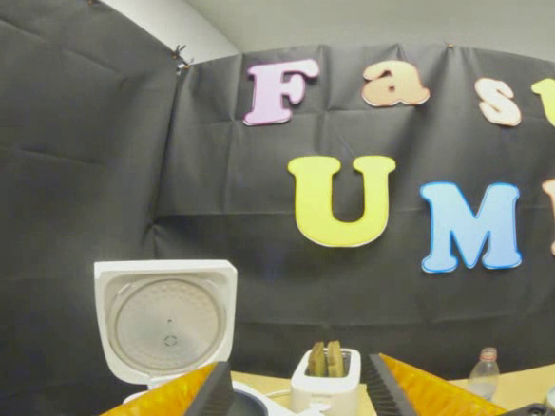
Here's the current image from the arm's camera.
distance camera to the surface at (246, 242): 40.4 in
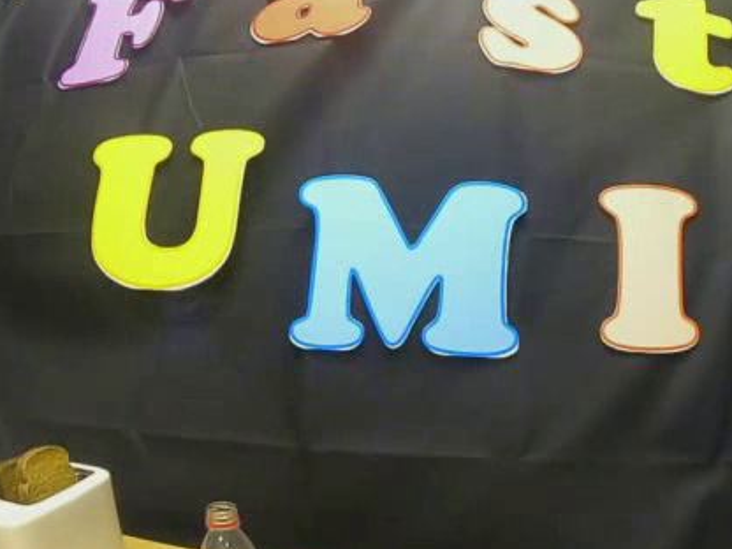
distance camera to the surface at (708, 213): 30.7 in
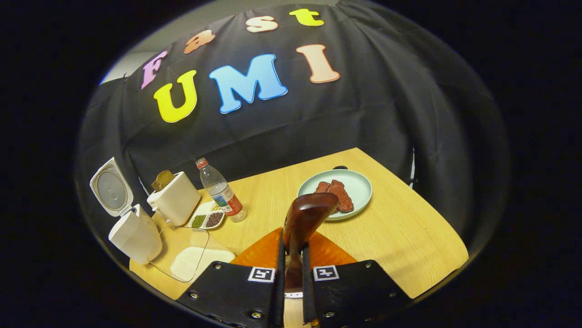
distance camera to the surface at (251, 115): 25.9 in
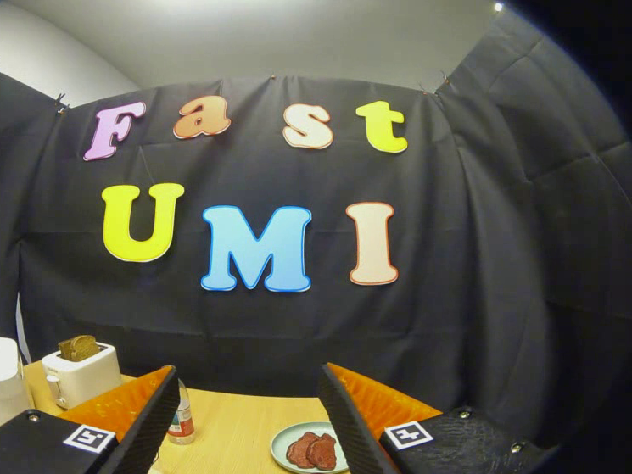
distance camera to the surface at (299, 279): 33.0 in
